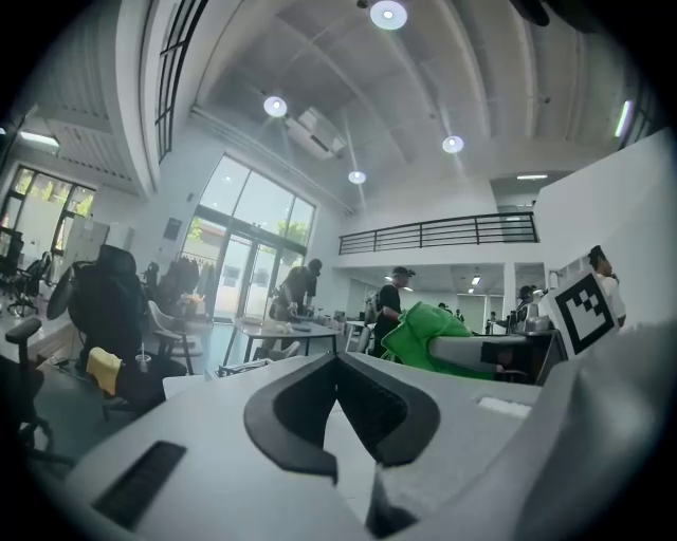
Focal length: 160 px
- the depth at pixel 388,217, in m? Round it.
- 4.90 m.
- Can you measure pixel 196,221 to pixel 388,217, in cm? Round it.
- 538 cm.
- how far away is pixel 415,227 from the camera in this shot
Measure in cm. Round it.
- 428 cm.
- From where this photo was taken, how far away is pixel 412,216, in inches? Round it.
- 172 in.
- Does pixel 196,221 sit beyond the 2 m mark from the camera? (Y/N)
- Y.
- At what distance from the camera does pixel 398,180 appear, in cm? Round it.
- 491 cm.
